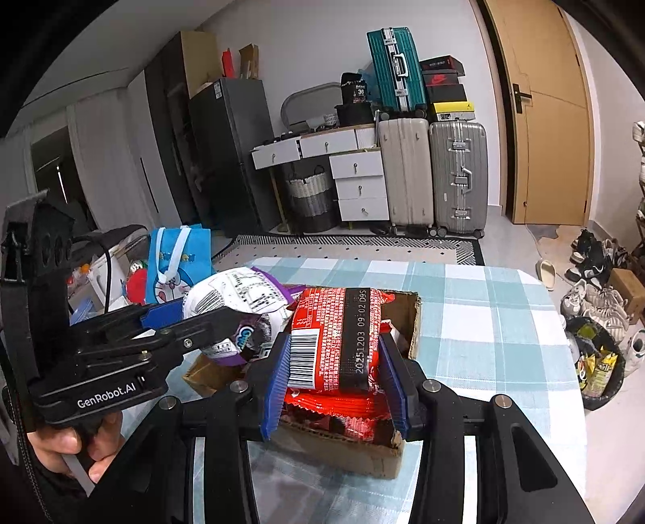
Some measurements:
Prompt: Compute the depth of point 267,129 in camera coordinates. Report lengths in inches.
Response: 94.5 inches.

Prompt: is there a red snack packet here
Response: Yep.

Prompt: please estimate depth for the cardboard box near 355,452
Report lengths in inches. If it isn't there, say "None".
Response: 6.0 inches.

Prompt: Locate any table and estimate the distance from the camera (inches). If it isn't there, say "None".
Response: 484,323, 13.7 inches

